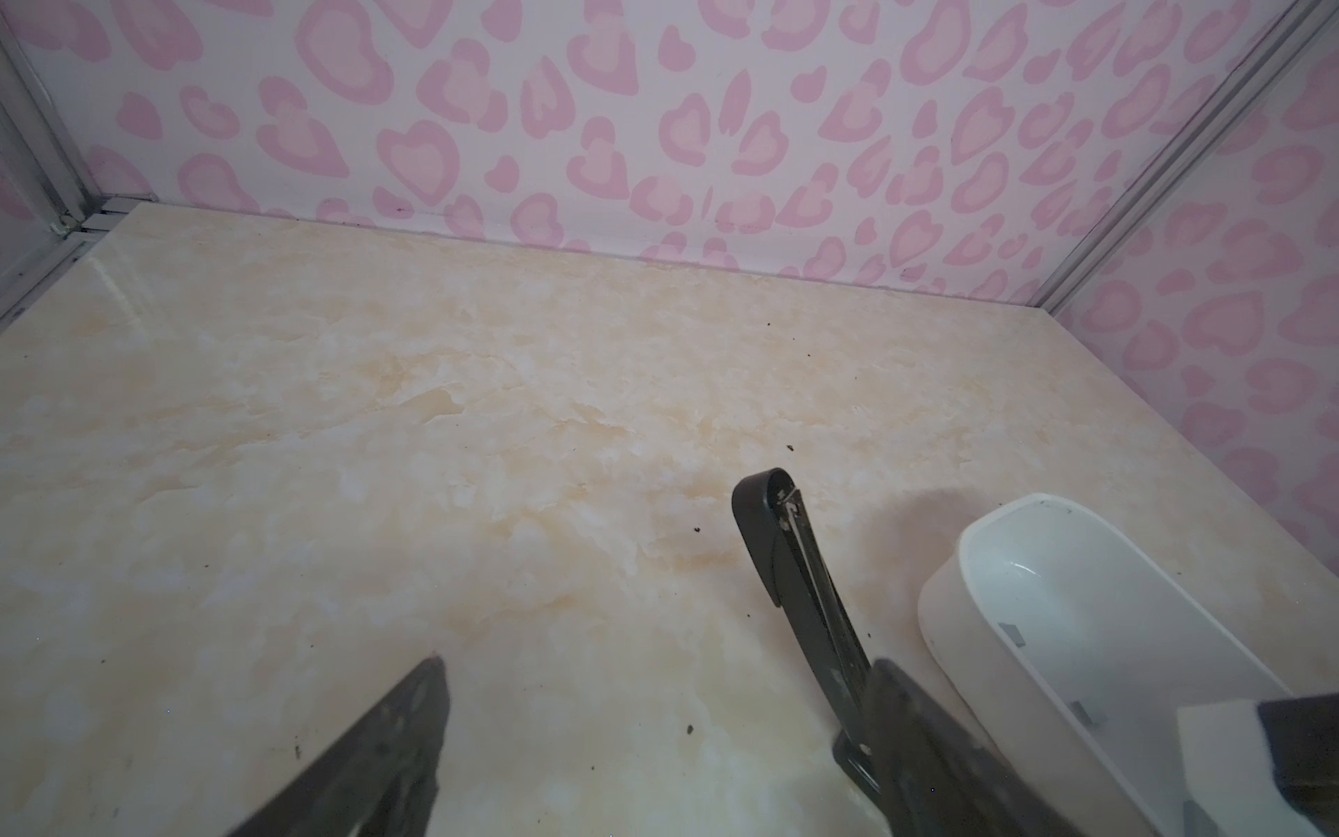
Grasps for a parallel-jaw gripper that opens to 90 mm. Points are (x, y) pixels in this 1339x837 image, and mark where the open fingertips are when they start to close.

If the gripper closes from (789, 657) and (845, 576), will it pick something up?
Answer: Yes

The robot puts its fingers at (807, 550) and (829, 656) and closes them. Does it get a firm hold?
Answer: No

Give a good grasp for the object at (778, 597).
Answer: [[789, 634], [841, 569]]

